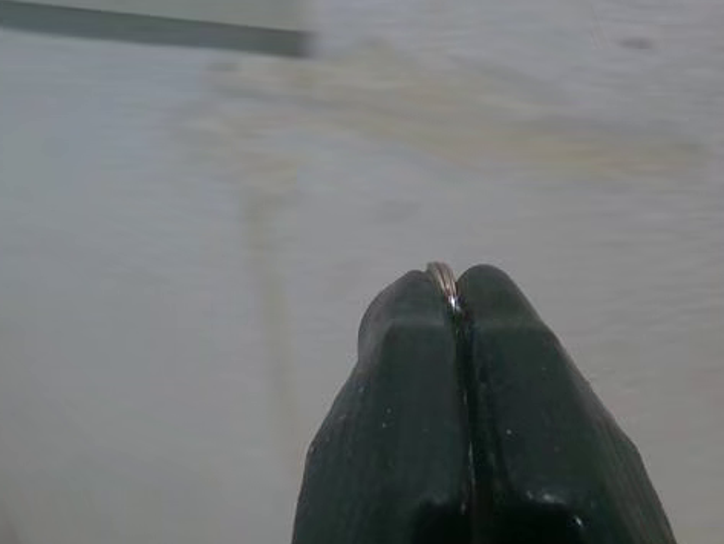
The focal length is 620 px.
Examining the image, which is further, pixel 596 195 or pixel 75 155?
pixel 75 155

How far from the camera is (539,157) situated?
0.204 metres

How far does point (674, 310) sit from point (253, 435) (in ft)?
0.805

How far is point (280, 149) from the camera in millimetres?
250

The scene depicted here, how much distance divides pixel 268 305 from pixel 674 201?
186mm

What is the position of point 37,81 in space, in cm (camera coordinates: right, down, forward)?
(-14.8, -8.7, 28.8)

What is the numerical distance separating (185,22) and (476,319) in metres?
0.204

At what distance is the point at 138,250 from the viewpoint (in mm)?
322

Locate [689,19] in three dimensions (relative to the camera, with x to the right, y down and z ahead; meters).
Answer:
(0.091, -0.070, 0.164)

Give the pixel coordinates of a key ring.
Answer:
(440,275)

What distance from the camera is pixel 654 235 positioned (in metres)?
0.200

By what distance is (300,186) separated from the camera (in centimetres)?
25.6

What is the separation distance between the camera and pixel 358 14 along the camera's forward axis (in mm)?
205

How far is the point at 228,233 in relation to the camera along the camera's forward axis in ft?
0.943

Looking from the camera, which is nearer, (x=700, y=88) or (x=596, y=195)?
(x=700, y=88)

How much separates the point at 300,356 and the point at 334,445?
0.248m

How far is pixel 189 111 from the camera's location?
0.260 meters

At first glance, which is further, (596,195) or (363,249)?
(363,249)
